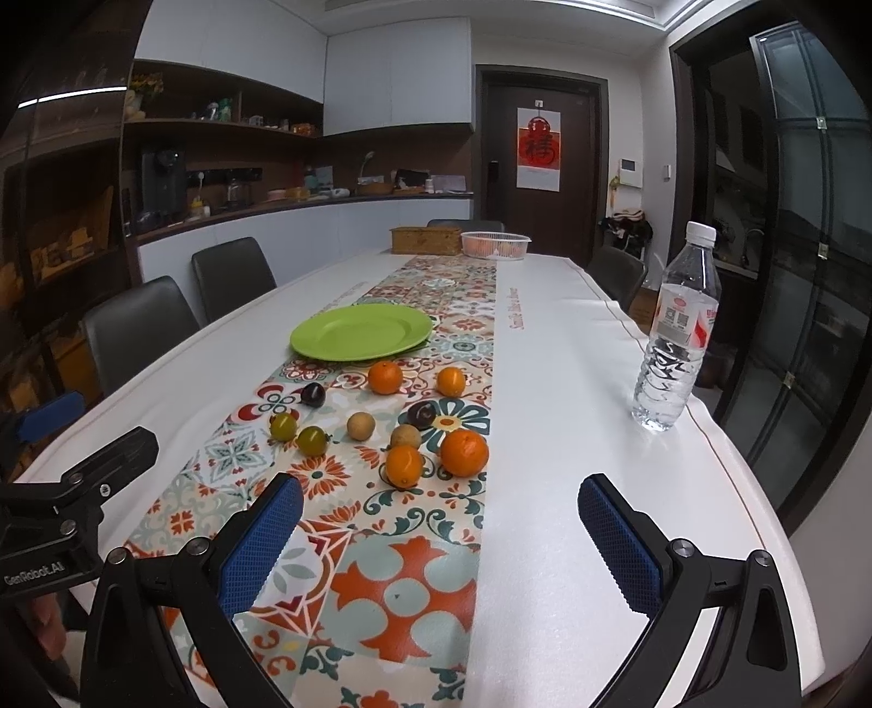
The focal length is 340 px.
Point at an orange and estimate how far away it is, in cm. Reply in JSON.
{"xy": [464, 453], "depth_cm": 25.7}
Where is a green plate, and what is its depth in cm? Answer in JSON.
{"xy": [355, 333], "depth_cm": 52.3}
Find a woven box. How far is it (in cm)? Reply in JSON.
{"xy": [407, 239], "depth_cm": 118.5}
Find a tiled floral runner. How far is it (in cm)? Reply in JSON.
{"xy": [361, 618], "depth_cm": 16.1}
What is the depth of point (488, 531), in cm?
22.3
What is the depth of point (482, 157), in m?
2.018
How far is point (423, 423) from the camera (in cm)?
31.7
